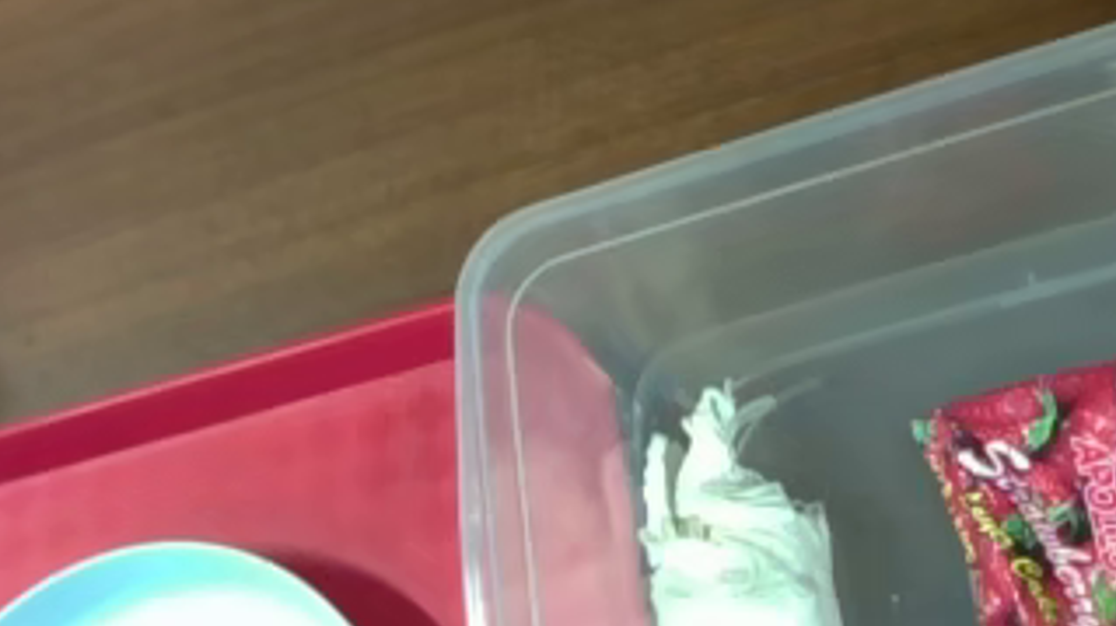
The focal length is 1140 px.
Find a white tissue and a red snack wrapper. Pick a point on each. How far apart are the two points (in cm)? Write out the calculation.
White tissue: pixel (732, 540), depth ≈ 27.4 cm
Red snack wrapper: pixel (1037, 449), depth ≈ 28.2 cm
Offset in the image plane ≈ 7.9 cm
Depth offset = 28.2 - 27.4 = 0.8 cm
Straight-line distance = √(offset in the image plane² + depth offset²) = √(7.9² + 0.8²) = 7.9 cm
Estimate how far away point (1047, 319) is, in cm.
30.8
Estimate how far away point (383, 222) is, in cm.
38.3
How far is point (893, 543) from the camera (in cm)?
29.7
